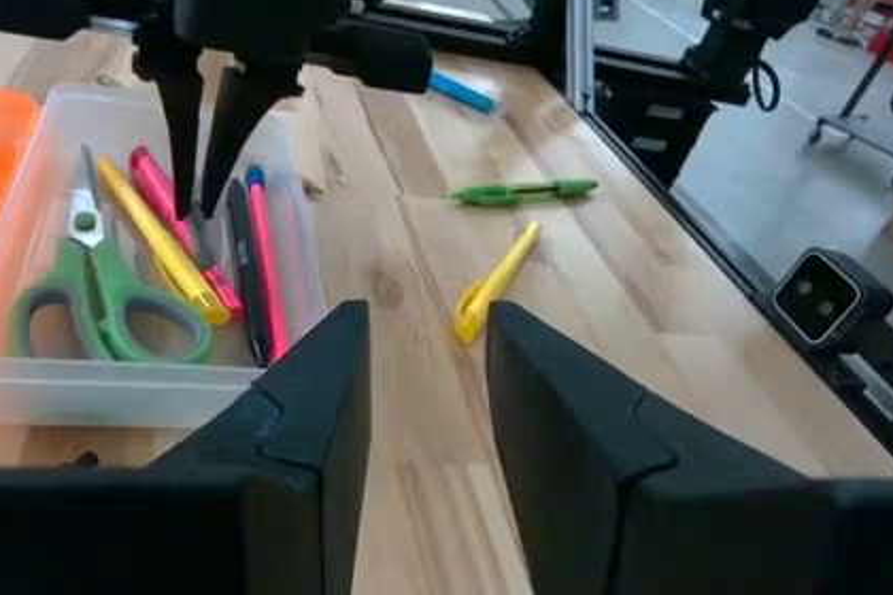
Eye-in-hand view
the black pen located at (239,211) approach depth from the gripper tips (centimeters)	25.6
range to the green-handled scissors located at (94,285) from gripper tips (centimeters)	22.7
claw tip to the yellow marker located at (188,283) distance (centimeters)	22.0
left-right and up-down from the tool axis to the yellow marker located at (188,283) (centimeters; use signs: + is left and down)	9.5, 7.7
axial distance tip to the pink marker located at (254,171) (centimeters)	30.0
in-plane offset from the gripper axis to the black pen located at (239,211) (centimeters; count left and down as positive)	8.5, 6.9
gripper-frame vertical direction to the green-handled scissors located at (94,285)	down
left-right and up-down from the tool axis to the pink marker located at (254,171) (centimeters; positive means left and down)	8.4, 5.9
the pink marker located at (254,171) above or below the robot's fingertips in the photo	above
